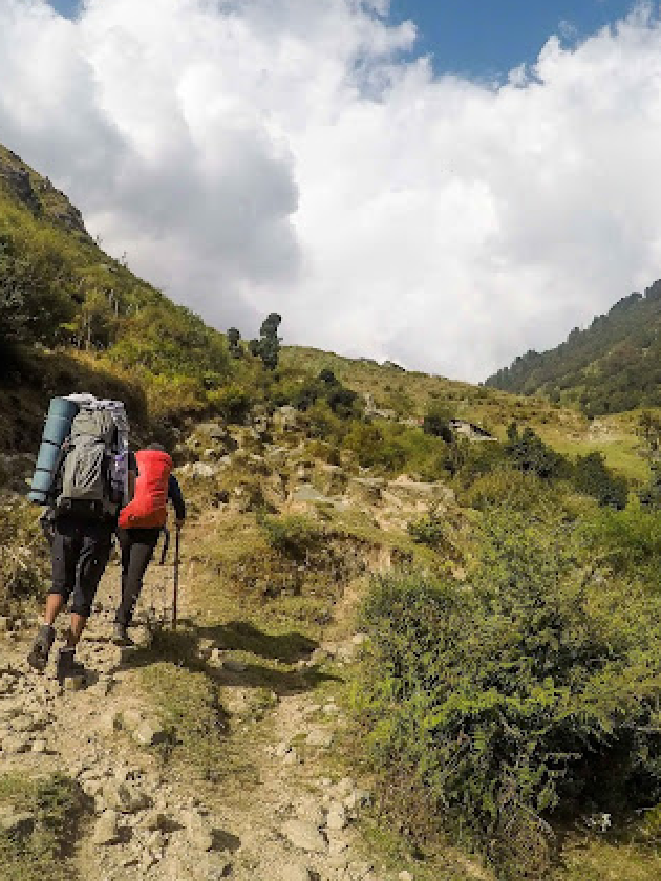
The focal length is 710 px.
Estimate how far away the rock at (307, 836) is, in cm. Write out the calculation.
Edge pixels: (281, 826), (327, 845)
Real size ≈ 30.5 cm
Apparent size = √((327 − 281)² + (845 − 826)²) = 50 px
Depth = focal length × real size ÷ apparent size = 710 × 30.5 ÷ 50 = 433.1 cm
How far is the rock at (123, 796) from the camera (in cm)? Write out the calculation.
Edge pixels: (101, 792), (151, 804)
Real size ≈ 28.8 cm
Apparent size = √((151 − 101)² + (804 − 792)²) = 51 px
Depth = focal length × real size ÷ apparent size = 710 × 28.8 ÷ 51 = 400.9 cm
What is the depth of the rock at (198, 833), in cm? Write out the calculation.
Edge pixels: (191, 809), (206, 851)
Real size ≈ 25.5 cm
Apparent size = √((206 − 191)² + (851 − 809)²) = 45 px
Depth = focal length × real size ÷ apparent size = 710 × 25.5 ÷ 45 = 402.3 cm
